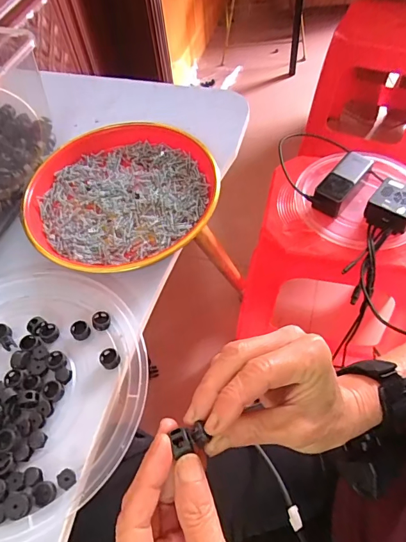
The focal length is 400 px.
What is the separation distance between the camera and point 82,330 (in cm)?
37.5

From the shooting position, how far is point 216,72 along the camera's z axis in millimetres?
1865

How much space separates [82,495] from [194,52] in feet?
6.627

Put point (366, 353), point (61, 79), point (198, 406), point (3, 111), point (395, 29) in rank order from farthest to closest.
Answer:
point (395, 29), point (366, 353), point (61, 79), point (3, 111), point (198, 406)

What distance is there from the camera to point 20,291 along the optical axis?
411 millimetres

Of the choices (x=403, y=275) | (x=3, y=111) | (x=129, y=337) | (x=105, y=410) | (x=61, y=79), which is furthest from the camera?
(x=403, y=275)

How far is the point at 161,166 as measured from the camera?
1.591 ft

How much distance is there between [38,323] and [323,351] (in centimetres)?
27.1

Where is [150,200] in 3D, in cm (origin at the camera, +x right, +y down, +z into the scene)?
(-6.1, -8.1, 45.9)

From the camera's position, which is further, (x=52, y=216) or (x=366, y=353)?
(x=366, y=353)

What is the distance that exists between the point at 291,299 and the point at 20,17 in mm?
1059

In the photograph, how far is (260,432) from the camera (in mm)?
224

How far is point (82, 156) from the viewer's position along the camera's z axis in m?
0.507

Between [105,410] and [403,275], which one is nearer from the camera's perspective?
[105,410]

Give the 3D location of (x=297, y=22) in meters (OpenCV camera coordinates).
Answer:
(0.402, -1.056, 1.689)

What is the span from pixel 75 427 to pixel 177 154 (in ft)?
1.076

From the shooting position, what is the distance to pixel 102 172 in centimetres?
49.6

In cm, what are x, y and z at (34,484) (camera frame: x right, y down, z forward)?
(-12.9, 16.3, 30.3)

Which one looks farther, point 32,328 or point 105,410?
point 32,328

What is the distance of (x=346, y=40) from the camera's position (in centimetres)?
113.3

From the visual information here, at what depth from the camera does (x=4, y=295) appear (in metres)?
0.409

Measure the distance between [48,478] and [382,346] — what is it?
73.9cm

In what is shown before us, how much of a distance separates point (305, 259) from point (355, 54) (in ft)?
2.596
